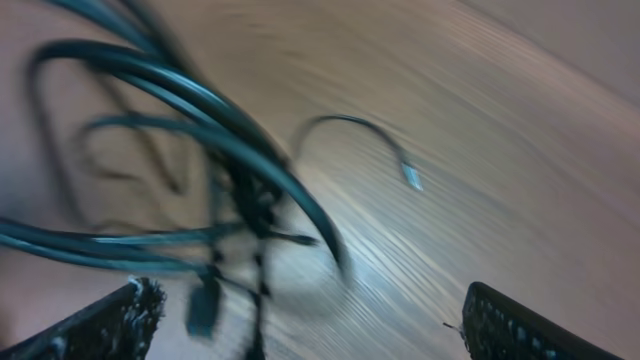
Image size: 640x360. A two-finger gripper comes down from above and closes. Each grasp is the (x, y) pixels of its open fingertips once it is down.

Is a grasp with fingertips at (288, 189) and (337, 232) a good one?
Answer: Yes

